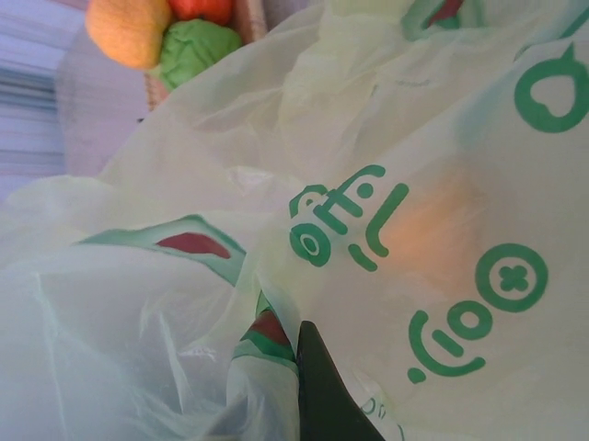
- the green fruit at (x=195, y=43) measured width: 5.8 cm
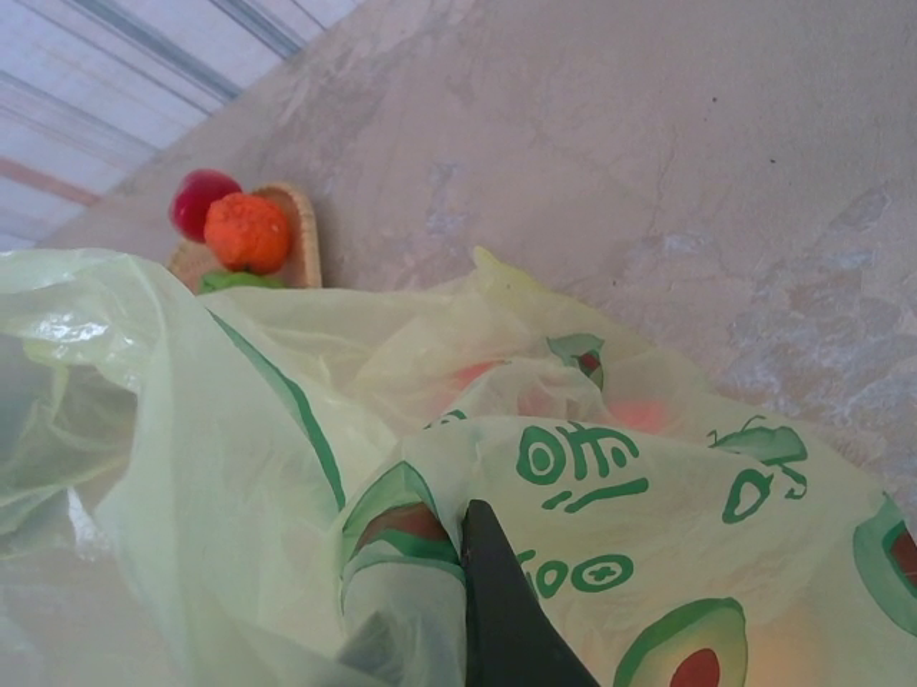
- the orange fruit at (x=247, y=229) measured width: 6.0 cm
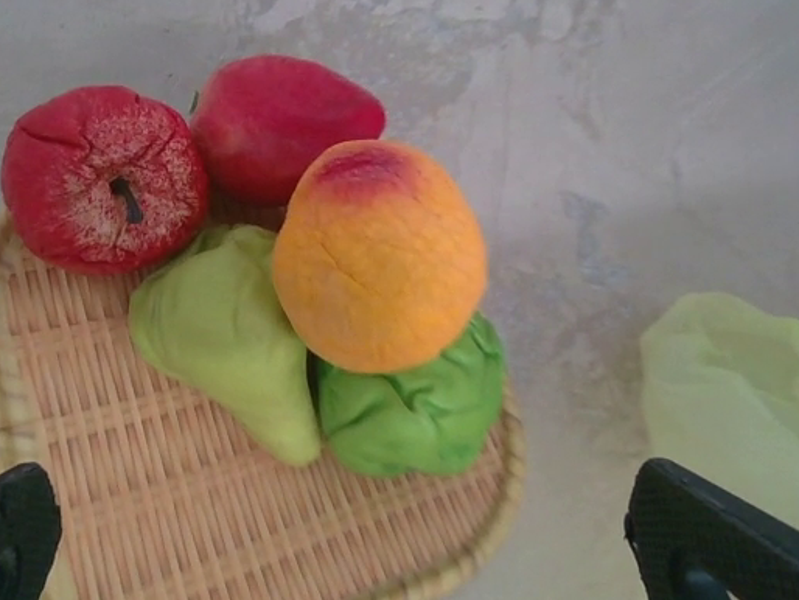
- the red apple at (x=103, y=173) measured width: 5.9 cm
